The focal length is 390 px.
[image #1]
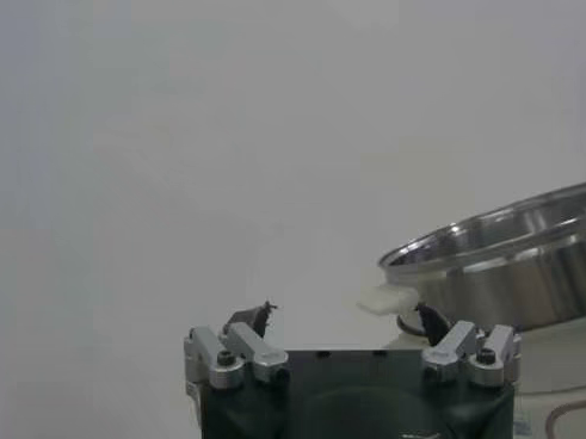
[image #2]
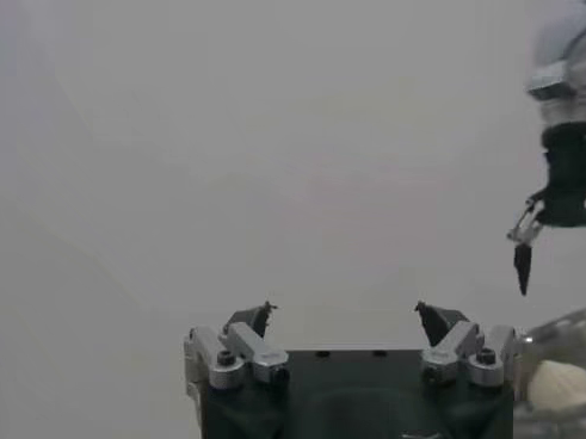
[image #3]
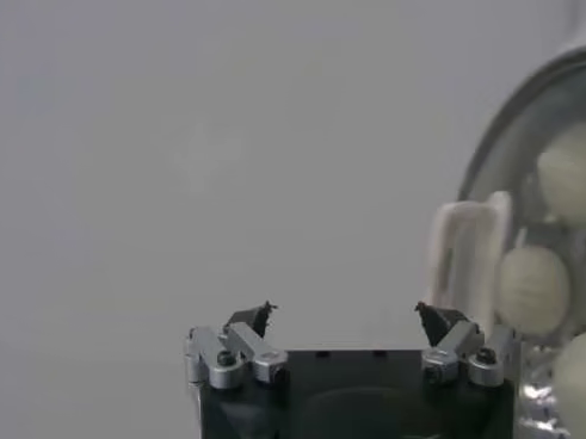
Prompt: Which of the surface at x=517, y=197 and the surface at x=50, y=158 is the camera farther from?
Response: surface at x=50, y=158

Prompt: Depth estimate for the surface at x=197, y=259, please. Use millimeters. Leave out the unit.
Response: 595

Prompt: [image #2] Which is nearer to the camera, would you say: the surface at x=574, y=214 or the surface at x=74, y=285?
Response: surface at x=574, y=214

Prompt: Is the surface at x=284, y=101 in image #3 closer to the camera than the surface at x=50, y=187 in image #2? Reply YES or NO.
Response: YES

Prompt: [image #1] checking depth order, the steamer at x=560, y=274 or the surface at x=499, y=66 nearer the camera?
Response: steamer at x=560, y=274

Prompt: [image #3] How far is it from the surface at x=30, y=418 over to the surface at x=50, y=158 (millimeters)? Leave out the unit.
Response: 370

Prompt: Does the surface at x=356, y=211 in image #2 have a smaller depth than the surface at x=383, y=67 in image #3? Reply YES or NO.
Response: NO

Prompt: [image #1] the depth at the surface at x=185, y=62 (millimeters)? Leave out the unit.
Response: 734

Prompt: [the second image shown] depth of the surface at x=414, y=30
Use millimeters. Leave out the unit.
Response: 855

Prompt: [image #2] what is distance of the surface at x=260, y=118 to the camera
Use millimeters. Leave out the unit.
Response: 795

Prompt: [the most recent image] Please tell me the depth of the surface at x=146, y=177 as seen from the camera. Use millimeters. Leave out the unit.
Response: 601

